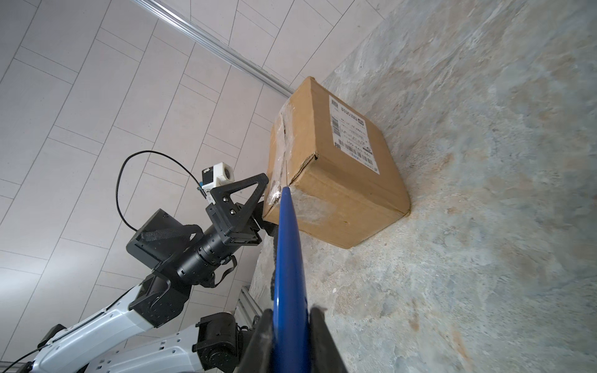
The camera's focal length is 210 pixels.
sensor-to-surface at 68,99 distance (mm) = 612
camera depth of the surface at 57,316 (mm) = 580
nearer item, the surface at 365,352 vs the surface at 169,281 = surface at 365,352
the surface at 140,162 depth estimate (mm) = 669
